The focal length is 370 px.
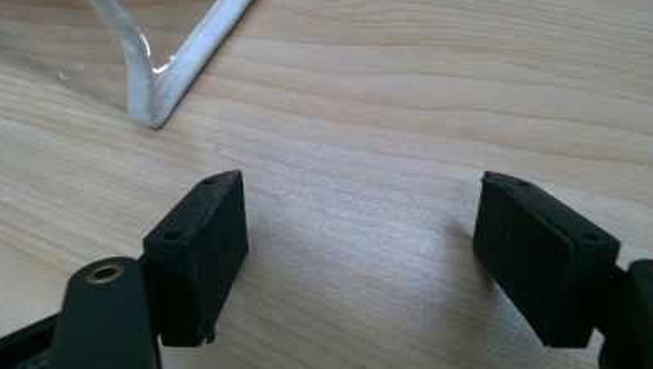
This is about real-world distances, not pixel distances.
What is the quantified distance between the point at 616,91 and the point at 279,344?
7.06 inches

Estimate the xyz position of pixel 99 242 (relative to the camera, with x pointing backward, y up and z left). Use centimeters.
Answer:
(-15.7, -2.5, 9.7)

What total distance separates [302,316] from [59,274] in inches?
4.21

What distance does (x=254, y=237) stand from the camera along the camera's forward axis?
0.152 metres

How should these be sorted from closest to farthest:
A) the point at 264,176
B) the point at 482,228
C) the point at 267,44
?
the point at 482,228 → the point at 264,176 → the point at 267,44

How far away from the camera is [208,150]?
0.558ft

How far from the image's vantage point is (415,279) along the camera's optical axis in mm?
138

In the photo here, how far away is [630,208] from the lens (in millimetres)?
139

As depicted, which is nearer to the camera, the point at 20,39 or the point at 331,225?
the point at 331,225

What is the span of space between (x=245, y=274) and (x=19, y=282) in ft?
0.316

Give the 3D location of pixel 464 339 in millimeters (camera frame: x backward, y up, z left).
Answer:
(-129, -55, -49)

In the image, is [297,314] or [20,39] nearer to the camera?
[297,314]

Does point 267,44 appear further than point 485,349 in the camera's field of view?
Yes

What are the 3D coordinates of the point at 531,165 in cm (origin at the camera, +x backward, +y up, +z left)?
(-15.1, 0.8, -8.6)

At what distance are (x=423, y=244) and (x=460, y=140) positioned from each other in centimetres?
5.0

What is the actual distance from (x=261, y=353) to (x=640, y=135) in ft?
0.581

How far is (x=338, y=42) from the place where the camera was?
0.187m

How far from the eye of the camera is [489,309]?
0.132m

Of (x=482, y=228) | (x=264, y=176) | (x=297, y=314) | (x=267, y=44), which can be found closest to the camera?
(x=482, y=228)

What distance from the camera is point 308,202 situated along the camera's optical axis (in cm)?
15.5

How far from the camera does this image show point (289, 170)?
162mm

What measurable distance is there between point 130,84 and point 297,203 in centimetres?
9.2

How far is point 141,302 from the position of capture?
0.201 ft
